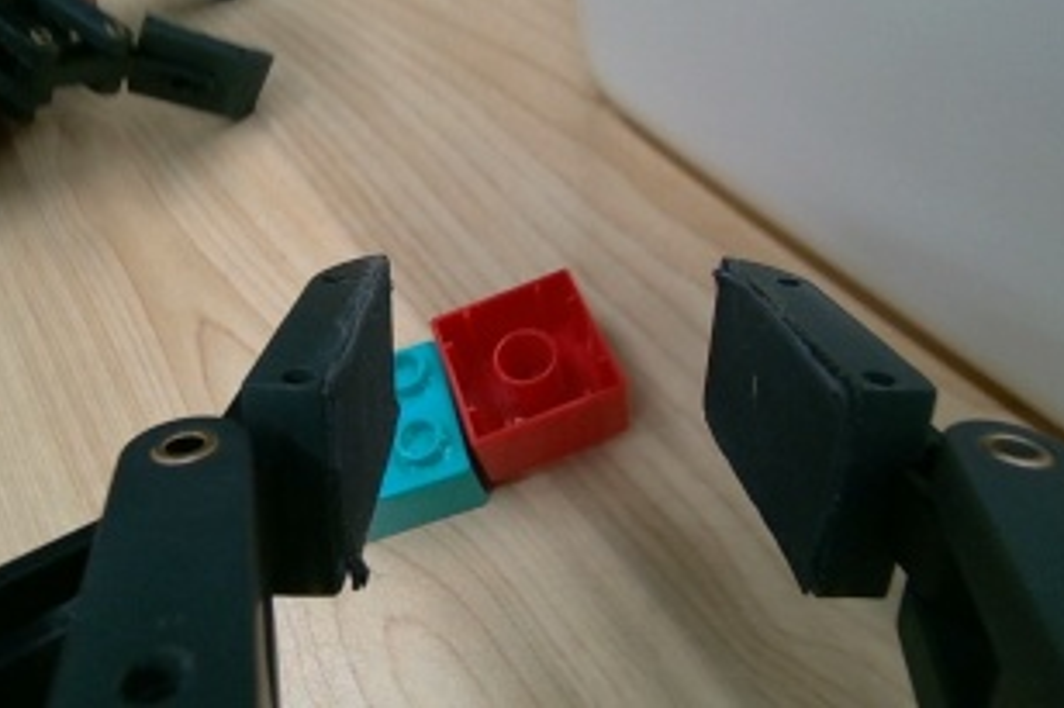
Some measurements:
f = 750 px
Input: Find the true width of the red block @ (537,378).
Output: I'd put it at 31 mm.
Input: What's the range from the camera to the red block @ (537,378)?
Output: Somewhere near 146 mm.
